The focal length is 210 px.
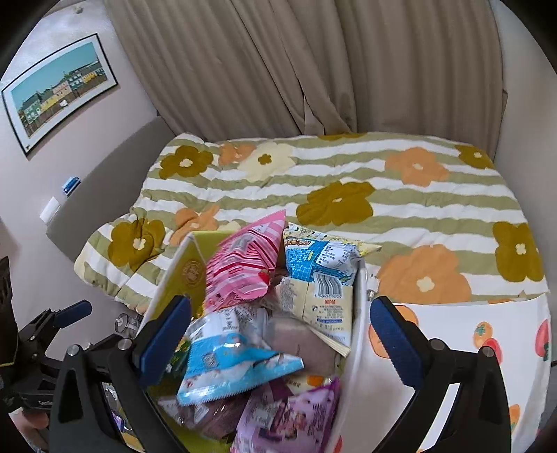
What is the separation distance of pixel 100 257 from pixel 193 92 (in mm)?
1084

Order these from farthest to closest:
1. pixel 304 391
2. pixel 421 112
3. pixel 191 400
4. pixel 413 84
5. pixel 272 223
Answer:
pixel 421 112 → pixel 413 84 → pixel 272 223 → pixel 304 391 → pixel 191 400

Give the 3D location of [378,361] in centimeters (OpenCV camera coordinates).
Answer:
(13.9, 17.2, 23.9)

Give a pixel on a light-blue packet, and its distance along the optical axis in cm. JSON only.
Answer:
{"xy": [230, 362], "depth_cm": 15.7}

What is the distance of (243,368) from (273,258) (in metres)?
0.114

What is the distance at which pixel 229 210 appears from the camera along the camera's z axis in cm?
83.5

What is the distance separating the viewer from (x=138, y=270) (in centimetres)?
71.2

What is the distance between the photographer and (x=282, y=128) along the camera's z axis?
3.917ft

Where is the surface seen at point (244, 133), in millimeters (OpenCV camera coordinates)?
(-233, -696, 1290)

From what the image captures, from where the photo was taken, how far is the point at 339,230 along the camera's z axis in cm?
62.8

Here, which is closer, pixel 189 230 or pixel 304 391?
pixel 304 391

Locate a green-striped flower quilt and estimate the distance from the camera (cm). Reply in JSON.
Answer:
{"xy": [383, 195], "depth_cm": 66.7}

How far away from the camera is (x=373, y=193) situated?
0.684 m

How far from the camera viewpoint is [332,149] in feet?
2.989

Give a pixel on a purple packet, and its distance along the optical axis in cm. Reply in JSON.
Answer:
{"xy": [296, 418], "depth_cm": 13.5}

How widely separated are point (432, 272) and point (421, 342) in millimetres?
530

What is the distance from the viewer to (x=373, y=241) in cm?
55.8

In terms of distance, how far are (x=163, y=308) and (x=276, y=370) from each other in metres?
0.182

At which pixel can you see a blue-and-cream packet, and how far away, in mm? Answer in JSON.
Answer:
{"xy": [320, 275], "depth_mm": 194}

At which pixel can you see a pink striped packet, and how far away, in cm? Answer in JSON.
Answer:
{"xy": [244, 268], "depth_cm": 21.0}

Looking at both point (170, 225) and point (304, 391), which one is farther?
point (170, 225)

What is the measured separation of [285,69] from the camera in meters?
0.840
